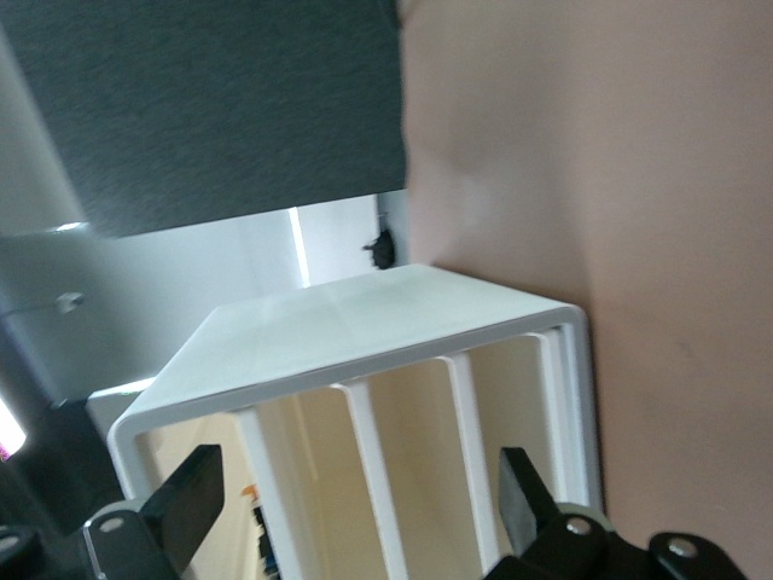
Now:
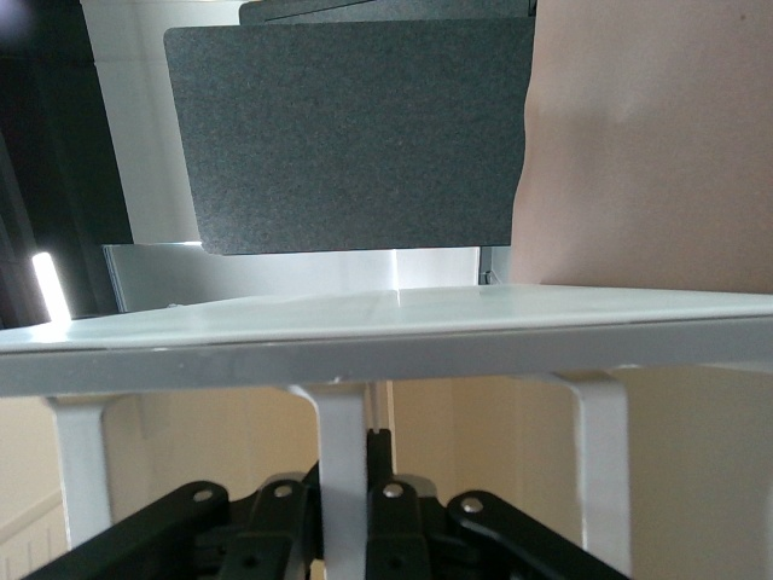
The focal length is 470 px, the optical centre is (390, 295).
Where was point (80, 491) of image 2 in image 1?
[252, 442]
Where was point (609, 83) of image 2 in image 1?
[456, 141]
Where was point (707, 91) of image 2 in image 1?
[503, 173]
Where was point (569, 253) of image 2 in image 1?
[447, 243]
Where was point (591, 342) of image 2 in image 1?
[450, 341]
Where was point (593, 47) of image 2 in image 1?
[444, 111]
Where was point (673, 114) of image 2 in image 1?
[491, 178]
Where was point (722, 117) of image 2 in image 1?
[511, 192]
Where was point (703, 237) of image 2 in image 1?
[511, 252]
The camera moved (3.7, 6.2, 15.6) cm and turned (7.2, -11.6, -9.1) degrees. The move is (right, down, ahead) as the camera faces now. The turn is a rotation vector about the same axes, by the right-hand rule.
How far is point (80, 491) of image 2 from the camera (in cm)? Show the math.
In image 1: (252, 442)
Lens distortion: small
Corrected for the turn = (252, 442) rotated by (-7.2, 11.6, 9.1) degrees = (321, 485)
Parallax in x = 321 − 80 = 241 px
Pixels from centre = 321 − 390 = -69 px
Depth = (focal length × move right − pixels from centre × move ahead) / parallax = (470 × 3.7 − (-69) × 15.6) / 241 = (1739 − (-1076.4)) / 241 = 2815.4 / 241 = 11.7 cm
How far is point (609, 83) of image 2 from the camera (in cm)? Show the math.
In image 1: (456, 141)
Lens distortion: small
Corrected for the turn = (456, 141) rotated by (-7.2, 11.6, 9.1) degrees = (573, 218)
Parallax in y = 218 − 83 = 135 px
Pixels from centre = 218 − 295 = -77 px
Depth = (focal length × move down − pixels from centre × move ahead) / parallax = (470 × 6.2 − (-77) × 15.6) / 135 = (2914 − (-1201.2)) / 135 = 4115.2 / 135 = 30.5 cm
